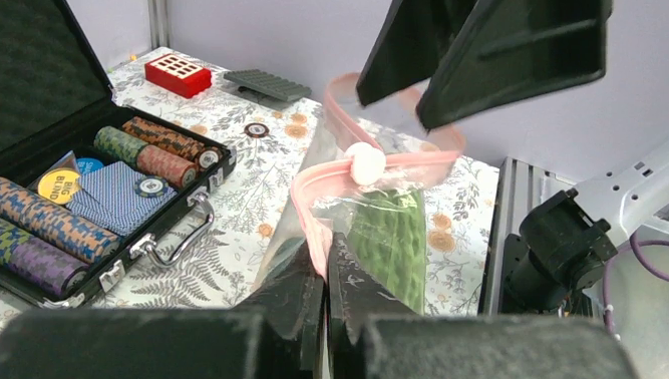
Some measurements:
Query: How far from the surface at (136,192) is the surface at (51,120)?
a. 54.4 centimeters
b. 17.5 centimeters
c. 9.9 centimeters
d. 30.8 centimeters
Result: b
Query: Quick one: depth of the surface at (136,192)?
a. 33.4 centimeters
b. 83.2 centimeters
c. 52.7 centimeters
Result: c
Query: distance camera the surface at (639,255)
a. 38.7 centimeters
b. 107.3 centimeters
c. 178.7 centimeters
d. 64.5 centimeters
Result: d
Query: Figure out whether the surface at (239,276) or the surface at (124,30) is nearer the camera.
a. the surface at (124,30)
b. the surface at (239,276)
Result: b
Query: distance camera the surface at (582,195)
a. 83.6 centimeters
b. 13.1 centimeters
c. 45.0 centimeters
d. 24.3 centimeters
Result: c
Query: Let me check the distance from the surface at (639,255) to the surface at (582,195).
a. 125.1 centimeters
b. 60.6 centimeters
c. 29.4 centimeters
Result: c
Query: If I'm looking through this camera, how far away is the surface at (51,120)?
a. 81.2 centimeters
b. 40.6 centimeters
c. 28.7 centimeters
d. 57.4 centimeters
Result: d
Query: How far back from the lens is the surface at (40,80)?
a. 8.6 centimeters
b. 56.1 centimeters
c. 30.0 centimeters
d. 16.1 centimeters
Result: b
